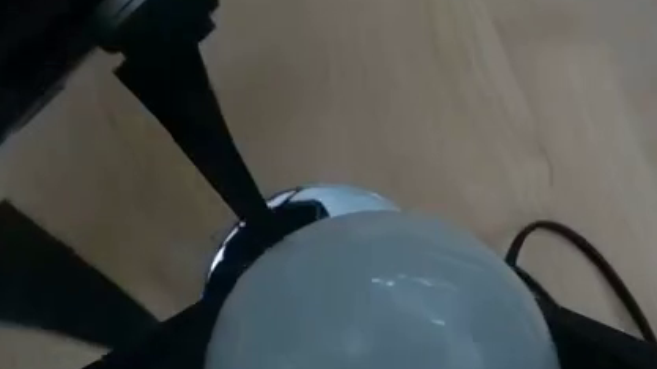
Q: From where this photo was taken, how far away is the point at x=282, y=52? Write numbers in words.
A: two hundred twenty-one millimetres
Q: How far off is the point at x=473, y=339 from whoever took this picture? Write numbers in words.
A: seventy-six millimetres
Q: What's the range from the camera to the point at x=92, y=78? Write numbers in words.
A: two hundred fifteen millimetres
Q: Taking the point at x=136, y=360 as the reference, how far behind it is the point at x=30, y=256 in depth? Write numbers in words.
A: fifty-three millimetres
